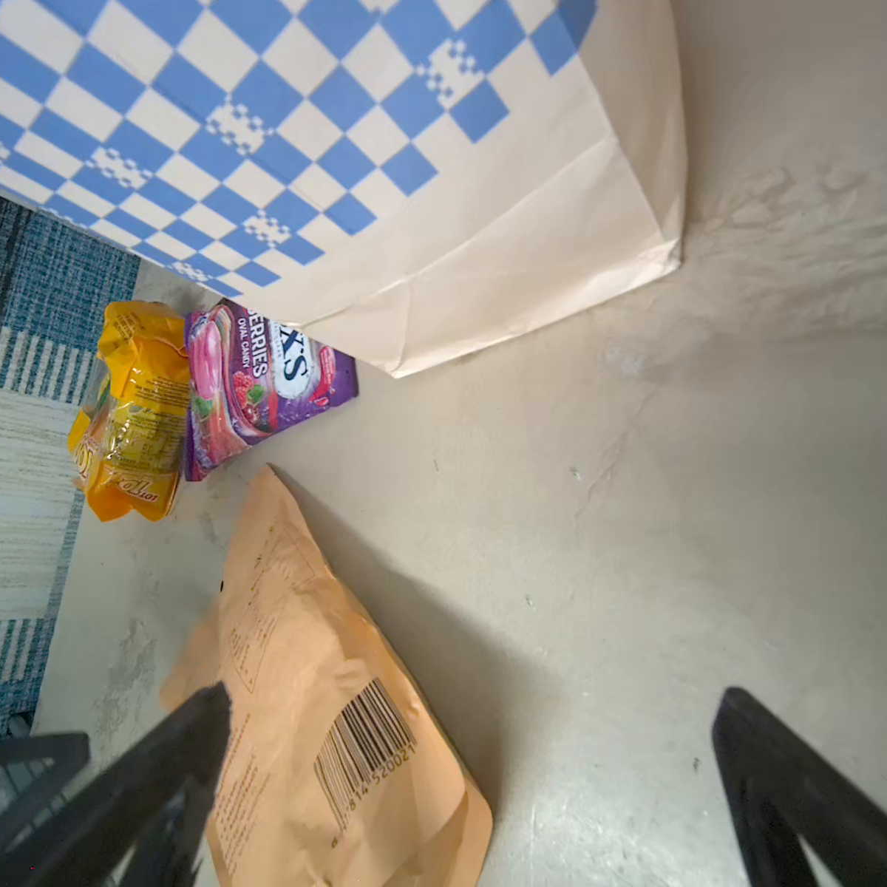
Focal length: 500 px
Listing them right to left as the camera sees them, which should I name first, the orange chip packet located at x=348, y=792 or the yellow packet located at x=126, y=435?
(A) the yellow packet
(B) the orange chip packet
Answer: B
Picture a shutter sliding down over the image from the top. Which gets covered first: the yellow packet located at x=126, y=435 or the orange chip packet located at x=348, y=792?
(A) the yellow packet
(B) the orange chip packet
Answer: A
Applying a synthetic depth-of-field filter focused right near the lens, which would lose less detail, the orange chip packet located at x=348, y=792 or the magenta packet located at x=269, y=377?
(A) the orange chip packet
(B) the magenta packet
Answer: A
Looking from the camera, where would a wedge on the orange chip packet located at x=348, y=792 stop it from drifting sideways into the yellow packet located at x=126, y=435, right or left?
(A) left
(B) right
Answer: A
